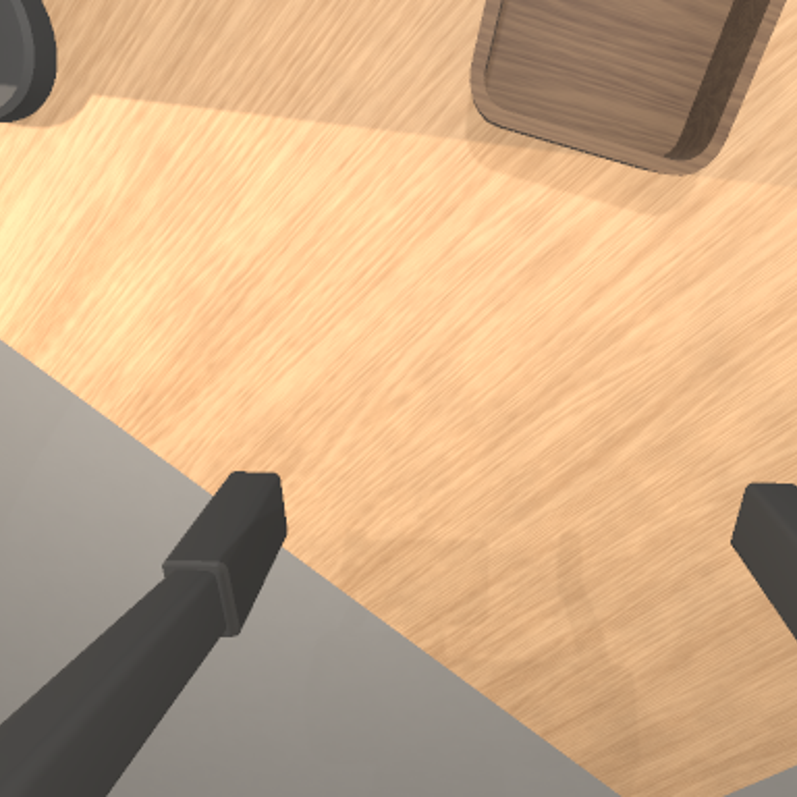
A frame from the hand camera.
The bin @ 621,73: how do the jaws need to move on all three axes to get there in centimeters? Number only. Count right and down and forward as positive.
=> (+7.3, -10.5, +24.7)
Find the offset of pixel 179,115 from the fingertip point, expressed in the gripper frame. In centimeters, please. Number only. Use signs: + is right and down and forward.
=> (-17.3, -8.6, +25.6)
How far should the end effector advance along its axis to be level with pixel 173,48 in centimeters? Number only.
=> 25.5
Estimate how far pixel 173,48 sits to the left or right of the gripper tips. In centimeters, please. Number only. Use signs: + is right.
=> -16.9
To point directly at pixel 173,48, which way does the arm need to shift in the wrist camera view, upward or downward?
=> up
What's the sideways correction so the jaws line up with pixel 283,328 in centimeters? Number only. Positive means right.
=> -13.2
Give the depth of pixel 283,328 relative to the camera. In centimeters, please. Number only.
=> 36.1
